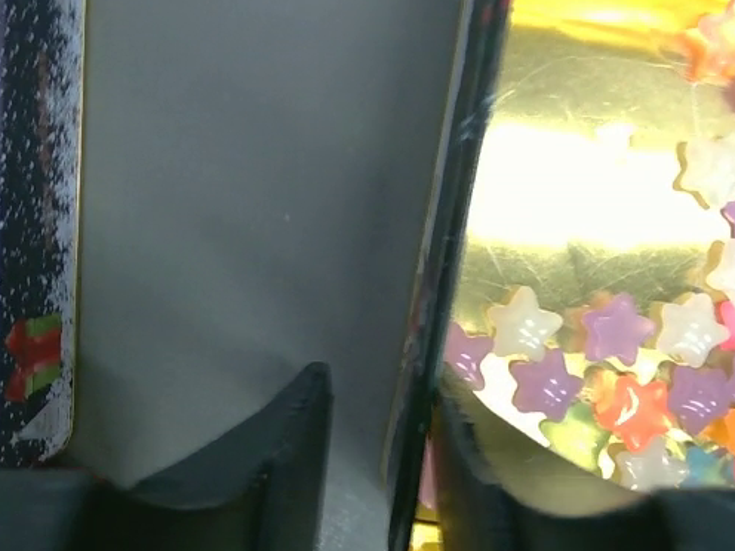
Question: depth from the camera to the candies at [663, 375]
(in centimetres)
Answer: 17.0cm.

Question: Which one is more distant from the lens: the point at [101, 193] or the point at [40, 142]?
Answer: The point at [101, 193].

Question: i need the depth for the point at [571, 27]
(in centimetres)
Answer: 16.7cm.

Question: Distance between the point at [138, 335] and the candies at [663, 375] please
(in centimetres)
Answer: 15.6cm.

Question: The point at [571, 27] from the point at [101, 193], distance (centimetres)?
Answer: 14.3cm.

